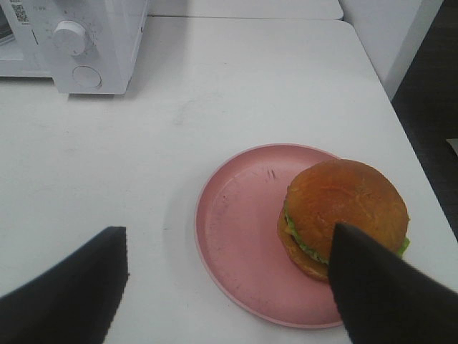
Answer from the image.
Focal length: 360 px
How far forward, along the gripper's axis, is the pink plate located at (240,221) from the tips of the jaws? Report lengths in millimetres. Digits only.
244
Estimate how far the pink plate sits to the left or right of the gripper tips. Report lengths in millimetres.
right: 17
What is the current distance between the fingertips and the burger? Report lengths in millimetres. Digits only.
208
